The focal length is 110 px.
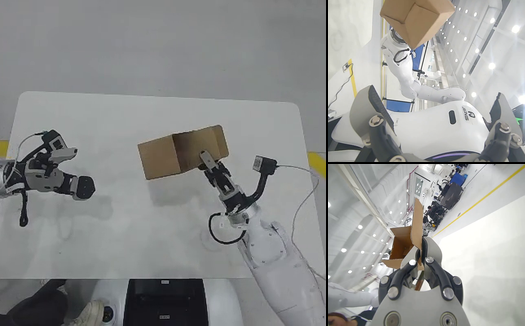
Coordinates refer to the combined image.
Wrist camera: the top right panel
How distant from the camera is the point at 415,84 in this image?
0.612 meters

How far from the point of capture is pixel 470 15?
257.75 inches

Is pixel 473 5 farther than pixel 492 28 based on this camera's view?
Yes

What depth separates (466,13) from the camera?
6.842 metres

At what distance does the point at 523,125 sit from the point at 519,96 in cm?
436.0

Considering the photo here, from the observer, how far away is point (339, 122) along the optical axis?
18.36 inches

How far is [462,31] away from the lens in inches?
276.55

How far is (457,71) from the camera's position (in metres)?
6.911

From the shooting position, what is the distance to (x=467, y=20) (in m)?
6.651

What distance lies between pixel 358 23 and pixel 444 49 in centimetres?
836.5

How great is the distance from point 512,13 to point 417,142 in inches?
229.23

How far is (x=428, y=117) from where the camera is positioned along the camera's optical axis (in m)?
0.472

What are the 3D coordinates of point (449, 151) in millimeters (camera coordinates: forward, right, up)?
(365, 77, -242)

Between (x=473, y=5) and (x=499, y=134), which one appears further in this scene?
(x=473, y=5)

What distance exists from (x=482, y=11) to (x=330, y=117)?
700.9 centimetres

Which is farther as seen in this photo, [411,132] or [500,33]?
[500,33]

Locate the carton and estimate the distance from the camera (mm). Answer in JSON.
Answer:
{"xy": [416, 12], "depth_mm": 188}

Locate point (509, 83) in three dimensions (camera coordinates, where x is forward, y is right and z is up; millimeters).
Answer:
(4005, 3194, -93)
